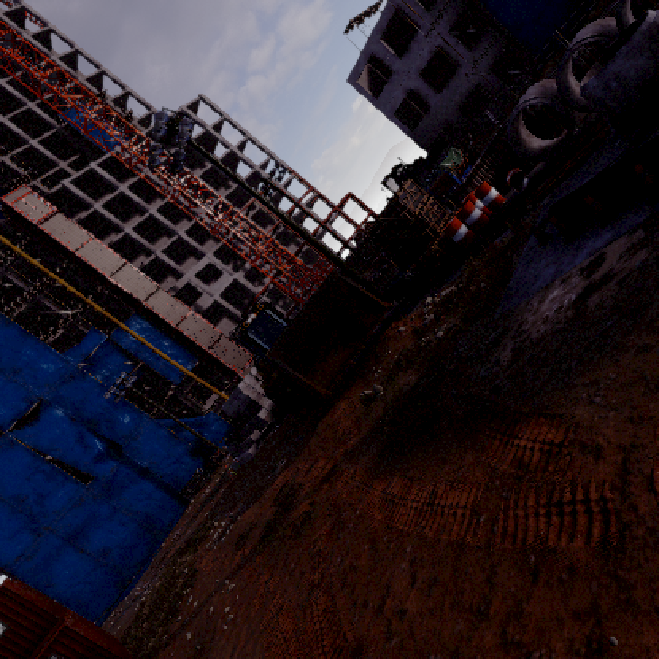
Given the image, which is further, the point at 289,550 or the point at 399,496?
the point at 289,550

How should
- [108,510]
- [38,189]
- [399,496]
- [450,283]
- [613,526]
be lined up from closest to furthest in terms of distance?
1. [613,526]
2. [399,496]
3. [450,283]
4. [108,510]
5. [38,189]

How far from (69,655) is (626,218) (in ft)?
67.4

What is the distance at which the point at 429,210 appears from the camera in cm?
1666

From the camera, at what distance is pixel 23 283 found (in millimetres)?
53404

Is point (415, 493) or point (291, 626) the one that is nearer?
point (415, 493)

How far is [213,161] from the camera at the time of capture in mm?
21022

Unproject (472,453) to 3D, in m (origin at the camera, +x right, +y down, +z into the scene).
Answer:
(1.83, 1.58, 6.20)

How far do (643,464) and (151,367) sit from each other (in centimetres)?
5309

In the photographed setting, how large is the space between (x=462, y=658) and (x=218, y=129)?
79.0 m

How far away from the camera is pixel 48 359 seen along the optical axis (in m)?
49.5

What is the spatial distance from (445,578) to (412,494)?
1.84 m

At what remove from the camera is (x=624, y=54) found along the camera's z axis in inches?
336

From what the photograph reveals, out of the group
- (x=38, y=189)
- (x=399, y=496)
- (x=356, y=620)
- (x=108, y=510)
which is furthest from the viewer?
(x=38, y=189)

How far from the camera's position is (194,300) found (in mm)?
64371

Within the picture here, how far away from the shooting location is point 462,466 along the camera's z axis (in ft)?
20.3

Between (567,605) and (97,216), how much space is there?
66.4 metres

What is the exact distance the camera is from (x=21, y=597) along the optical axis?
63.9 ft

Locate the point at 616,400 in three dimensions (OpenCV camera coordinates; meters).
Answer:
(2.63, 0.66, 4.35)

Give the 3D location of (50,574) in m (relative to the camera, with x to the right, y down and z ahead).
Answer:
(-22.17, 19.83, 42.34)

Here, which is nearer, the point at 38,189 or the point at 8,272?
the point at 8,272

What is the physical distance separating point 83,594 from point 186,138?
128 feet

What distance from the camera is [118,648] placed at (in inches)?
698
